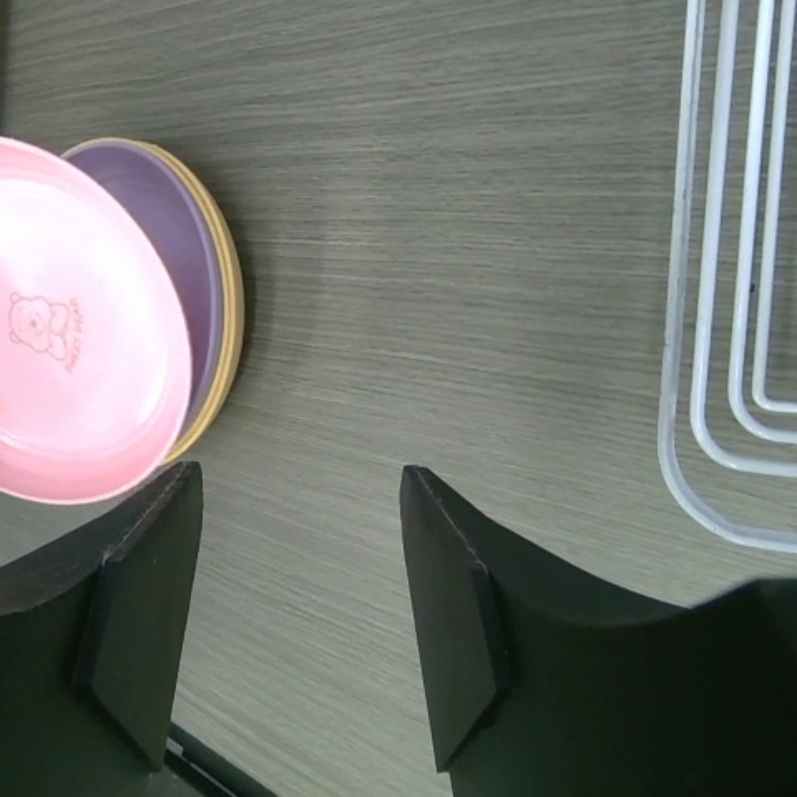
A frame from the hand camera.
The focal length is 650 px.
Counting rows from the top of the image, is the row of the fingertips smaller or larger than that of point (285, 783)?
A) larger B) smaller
B
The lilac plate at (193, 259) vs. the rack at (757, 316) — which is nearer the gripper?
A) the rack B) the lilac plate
A
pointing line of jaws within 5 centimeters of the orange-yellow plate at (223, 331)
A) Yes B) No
B
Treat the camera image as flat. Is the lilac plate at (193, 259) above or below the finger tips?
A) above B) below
A
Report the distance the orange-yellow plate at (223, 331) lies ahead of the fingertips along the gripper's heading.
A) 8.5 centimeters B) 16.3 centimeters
B
